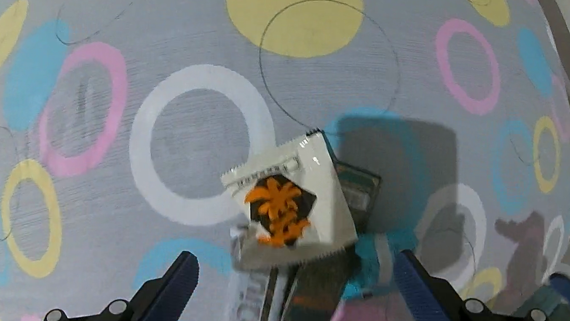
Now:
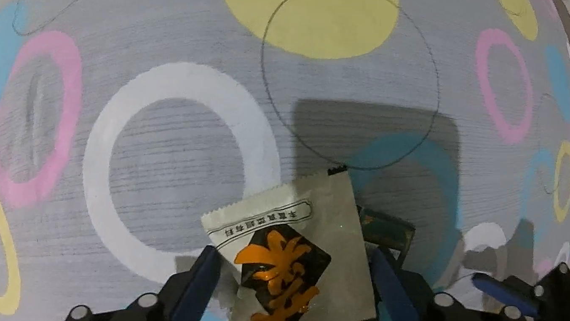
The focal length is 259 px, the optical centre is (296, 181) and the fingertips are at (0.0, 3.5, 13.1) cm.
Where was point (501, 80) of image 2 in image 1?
[464, 63]
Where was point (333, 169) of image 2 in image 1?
[309, 132]
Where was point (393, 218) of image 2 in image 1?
[361, 169]
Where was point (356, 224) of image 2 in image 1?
[333, 173]
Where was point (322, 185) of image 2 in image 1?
[305, 145]
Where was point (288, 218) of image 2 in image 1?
[281, 170]
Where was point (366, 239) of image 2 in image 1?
[342, 184]
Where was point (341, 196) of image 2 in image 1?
[319, 152]
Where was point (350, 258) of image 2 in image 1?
[331, 198]
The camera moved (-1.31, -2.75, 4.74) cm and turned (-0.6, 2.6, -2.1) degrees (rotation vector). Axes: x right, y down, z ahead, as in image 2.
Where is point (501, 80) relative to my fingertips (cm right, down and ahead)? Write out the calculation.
Match in image 1: (464, 63)
Lens distortion: too large to triangulate
Estimated depth: about 15.5 cm
Right of the camera: about 17.4 cm
Down from the camera: about -8.6 cm
From the fingertips = (right, down, depth) - fingertips = (17.4, -8.6, 15.5) - (0.0, 3.5, 13.1) = (17.4, -12.1, 2.4) cm
Between the fingers? no
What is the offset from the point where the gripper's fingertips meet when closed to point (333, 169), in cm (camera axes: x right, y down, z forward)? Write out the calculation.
Match in image 1: (309, 132)
Lens distortion: small
With the camera's turn undone = (309, 132) rotated by (0.6, -2.6, 2.1) degrees = (299, 130)
Parallax in y = 130 - 169 = -39 px
Pixels from centre = 130 - 181 = -51 px
Depth = (focal length * move down - pixels from centre * move ahead) / parallax = (259 * (-2.75) - (-51) * 4.74) / (-39) = (-712.25 - (-241.74)) / (-39) = -470.51 / (-39) = 12.1 cm
Right of the camera = (x - centre x) * depth / focal length = (333 - 296) * 12.1 / 259 = 1.7 cm
Down from the camera = (y - centre y) * depth / focal length = (169 - 181) * 12.1 / 259 = -0.6 cm
From the fingertips = (right, down, depth) - fingertips = (1.7, -0.6, 12.1) - (0.0, 3.5, 13.1) = (1.7, -4.1, -1.0) cm
Between the fingers? no
